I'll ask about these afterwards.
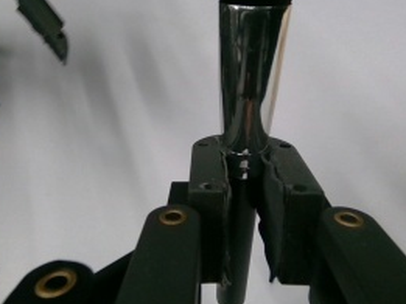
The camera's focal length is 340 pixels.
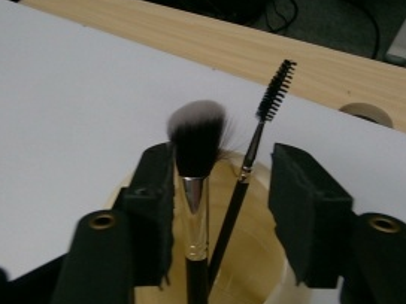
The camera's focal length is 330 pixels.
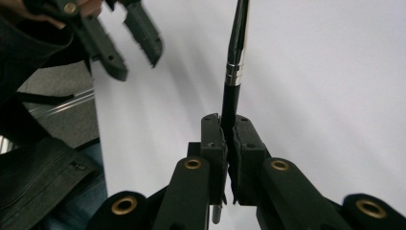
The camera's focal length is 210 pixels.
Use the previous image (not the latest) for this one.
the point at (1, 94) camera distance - 36 cm
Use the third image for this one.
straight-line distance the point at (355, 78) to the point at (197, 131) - 18 cm
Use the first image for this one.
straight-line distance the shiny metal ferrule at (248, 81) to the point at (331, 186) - 15 cm
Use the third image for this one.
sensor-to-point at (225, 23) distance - 31 cm
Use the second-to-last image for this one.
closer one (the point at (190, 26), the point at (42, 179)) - the point at (42, 179)
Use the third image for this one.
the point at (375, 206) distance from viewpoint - 5 cm
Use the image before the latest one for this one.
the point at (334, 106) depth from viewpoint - 31 cm
